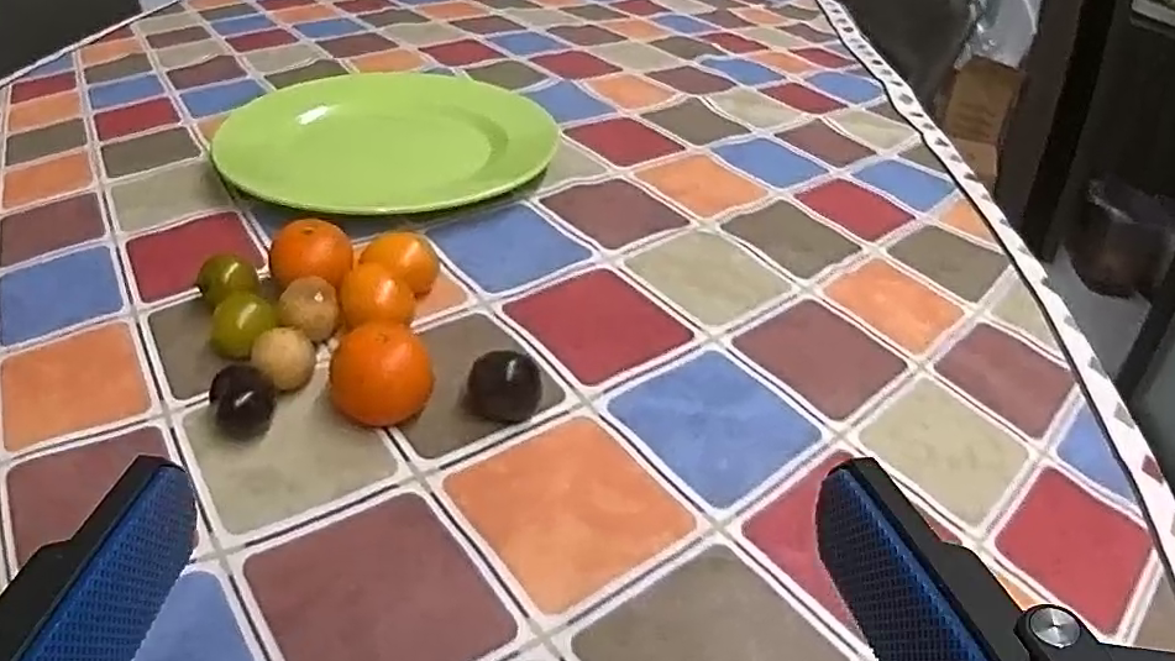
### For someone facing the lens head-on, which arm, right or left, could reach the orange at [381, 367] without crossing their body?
right

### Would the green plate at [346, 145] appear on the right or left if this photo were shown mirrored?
right

